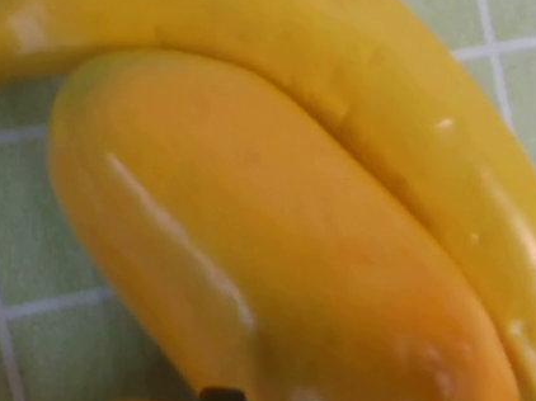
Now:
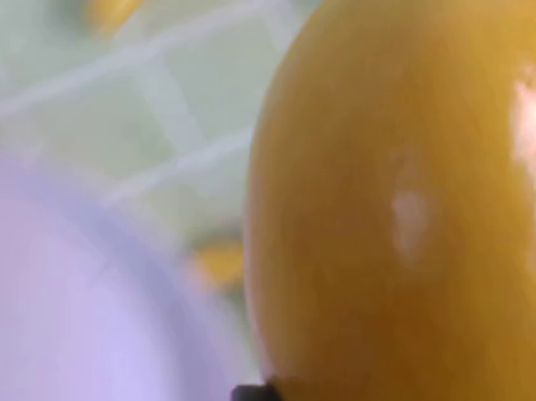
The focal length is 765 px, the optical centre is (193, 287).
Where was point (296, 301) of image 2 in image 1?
moved
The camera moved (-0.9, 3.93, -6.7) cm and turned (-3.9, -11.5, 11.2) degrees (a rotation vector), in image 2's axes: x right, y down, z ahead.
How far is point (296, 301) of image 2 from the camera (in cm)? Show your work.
In image 1: it moved, so can't triangulate
Depth ≈ 9.4 cm
